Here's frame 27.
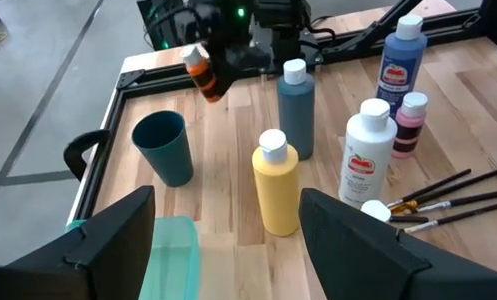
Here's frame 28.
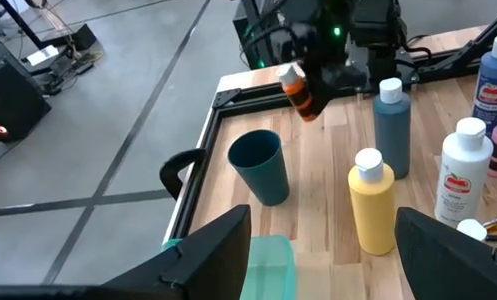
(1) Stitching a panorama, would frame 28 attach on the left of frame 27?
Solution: yes
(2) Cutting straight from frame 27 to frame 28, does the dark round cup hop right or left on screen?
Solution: right
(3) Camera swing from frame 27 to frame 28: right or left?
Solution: left
